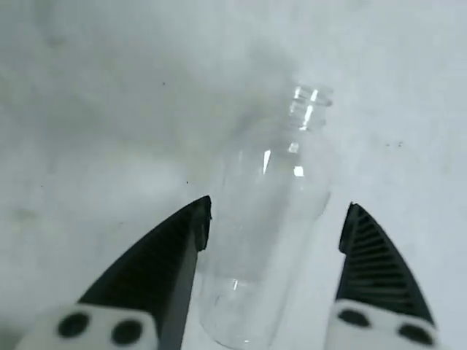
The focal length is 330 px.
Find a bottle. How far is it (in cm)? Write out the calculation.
Pixel: (273, 195)
Endpoints: (215, 198), (310, 228)
Span in pixels = √((310 − 215)² + (228 − 198)²) = 100 px
Physical span ≈ 4.7 cm
Depth = focal length × physical span ÷ span in pixels = 330 × 4.7 ÷ 100 = 15.5 cm
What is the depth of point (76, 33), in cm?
12.6
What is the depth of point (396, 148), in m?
0.140
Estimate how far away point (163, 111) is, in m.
0.137
